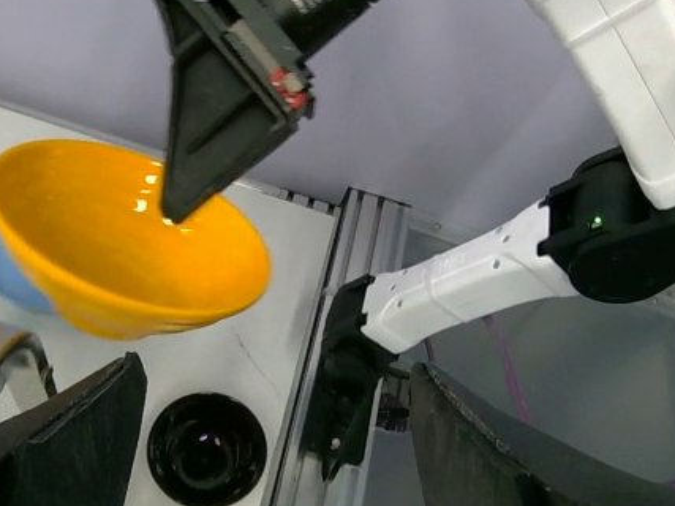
Query: Forward gap along the approach axis between gripper tips and the yellow-orange bowl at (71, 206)?
Result: It's 141 mm.
Query: how much left or right till im lined up with the yellow-orange bowl
Result: Best guess: 106 mm left.
